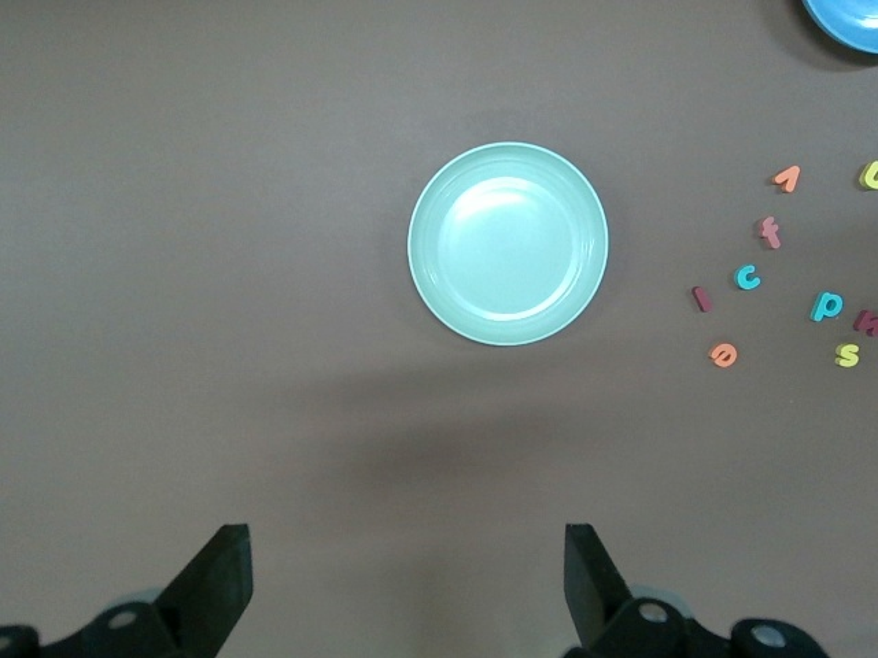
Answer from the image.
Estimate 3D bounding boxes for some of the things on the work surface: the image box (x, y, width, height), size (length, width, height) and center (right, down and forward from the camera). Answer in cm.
blue plate: [407, 143, 202, 202], [19.3, 19.1, 2.2], [6.9, -8.3, 53.5] cm

